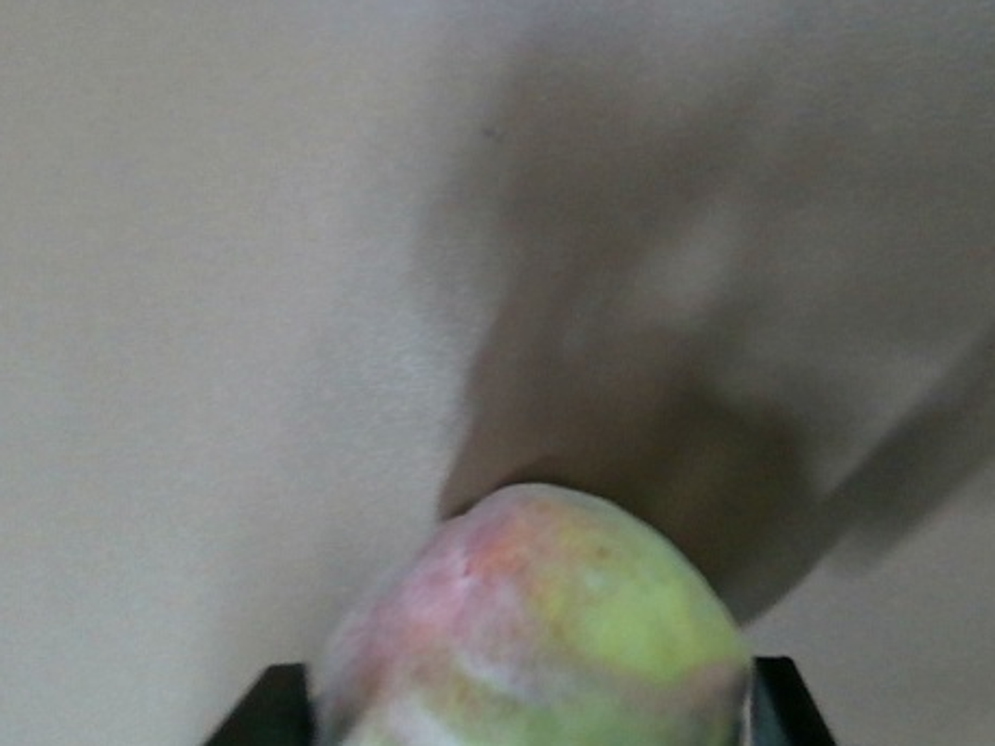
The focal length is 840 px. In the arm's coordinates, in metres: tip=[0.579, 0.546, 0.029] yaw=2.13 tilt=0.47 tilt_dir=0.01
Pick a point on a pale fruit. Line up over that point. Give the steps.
Pale fruit: at (536, 692)
Going straight down, the gripper lands at: (564, 609)
Gap right in the image ≈ 0.010 m, ignoring height (the point only appears left of the landing spot because of the viewpoint)
Gap up in the image ≈ 0.031 m, ignoring height (the point only appears below the landing spot because of the viewpoint)
Image right, in the arm's axes = (cos(yaw), sin(yaw)) = (cos(2.13), sin(2.13)) = (-0.531, 0.848)
Image up, in the arm's axes = (-sin(yaw), cos(yaw)) = (-0.848, -0.531)
Move = gap right × image right + gap up × image up = 0.010 × (-0.531, 0.848) + 0.031 × (-0.848, -0.531) = (-0.032, -0.008) m
New position = tip + move = (0.579, 0.546) + (-0.032, -0.008) = (0.547, 0.538) m
Length of the move = √((-0.032)² + (-0.008)²) = 0.033 m
Lined up already (within 0.02 m)? 0.033 ≥ 0.02, so no
